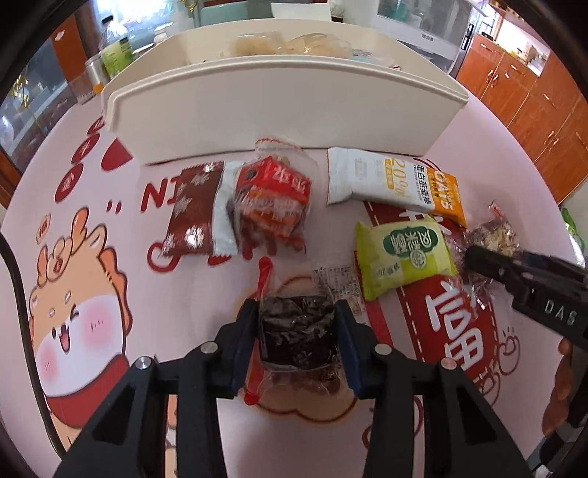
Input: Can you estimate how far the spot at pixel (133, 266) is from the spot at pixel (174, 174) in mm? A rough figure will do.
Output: ~85 mm
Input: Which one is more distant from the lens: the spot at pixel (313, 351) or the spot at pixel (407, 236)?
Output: The farther one is the spot at pixel (407, 236).
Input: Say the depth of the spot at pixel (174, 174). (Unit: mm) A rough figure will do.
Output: Approximately 168 mm.
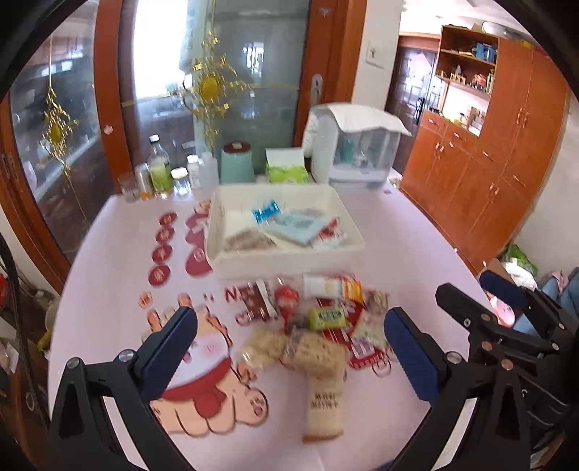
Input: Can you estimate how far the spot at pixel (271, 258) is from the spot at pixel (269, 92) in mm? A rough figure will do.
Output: ~557 mm
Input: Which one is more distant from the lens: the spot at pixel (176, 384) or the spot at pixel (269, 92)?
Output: The farther one is the spot at pixel (269, 92).
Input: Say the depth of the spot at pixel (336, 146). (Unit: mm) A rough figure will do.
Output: Approximately 584 mm.
